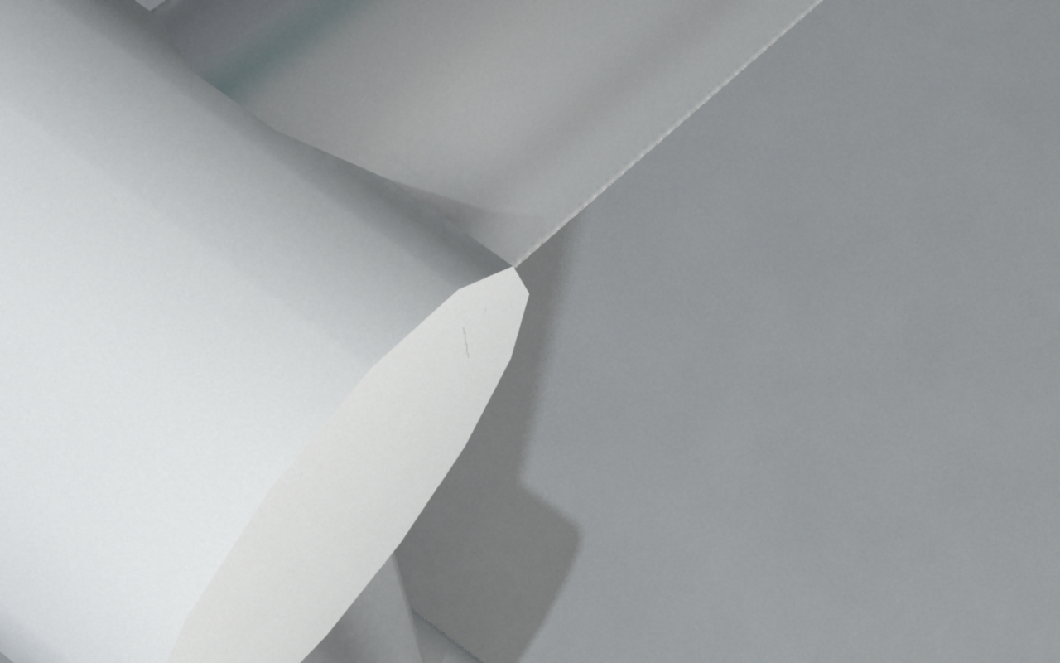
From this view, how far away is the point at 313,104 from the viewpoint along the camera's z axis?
29.9 centimetres

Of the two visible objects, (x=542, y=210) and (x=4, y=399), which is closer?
(x=4, y=399)

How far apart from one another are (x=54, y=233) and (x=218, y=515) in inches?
1.82

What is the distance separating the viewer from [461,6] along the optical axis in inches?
12.34

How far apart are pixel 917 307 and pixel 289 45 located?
2.369ft

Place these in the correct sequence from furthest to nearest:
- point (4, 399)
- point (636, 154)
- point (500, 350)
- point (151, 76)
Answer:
point (636, 154) > point (500, 350) > point (151, 76) > point (4, 399)

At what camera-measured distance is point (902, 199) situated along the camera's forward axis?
3.308 feet

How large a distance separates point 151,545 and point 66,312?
34 mm

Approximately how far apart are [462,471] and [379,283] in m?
0.679

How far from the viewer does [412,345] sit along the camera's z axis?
27.6cm

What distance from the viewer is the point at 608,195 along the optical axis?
1.005 meters

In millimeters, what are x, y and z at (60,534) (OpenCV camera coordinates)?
(-64, 28, 267)

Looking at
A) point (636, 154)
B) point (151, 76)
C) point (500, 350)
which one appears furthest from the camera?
point (636, 154)

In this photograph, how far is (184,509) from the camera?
0.261m

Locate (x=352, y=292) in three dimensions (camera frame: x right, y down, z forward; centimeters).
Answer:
(-2.5, -0.5, 27.3)

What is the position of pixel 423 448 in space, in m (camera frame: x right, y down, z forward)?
(-0.017, 0.019, 0.321)

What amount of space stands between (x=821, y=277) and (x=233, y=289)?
748mm

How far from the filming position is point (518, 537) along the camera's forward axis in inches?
36.96

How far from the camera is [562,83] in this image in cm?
32.3

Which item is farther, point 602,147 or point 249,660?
point 602,147

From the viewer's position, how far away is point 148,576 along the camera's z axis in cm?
26.3

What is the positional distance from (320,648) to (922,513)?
1.870 ft

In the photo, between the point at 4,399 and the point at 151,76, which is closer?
the point at 4,399
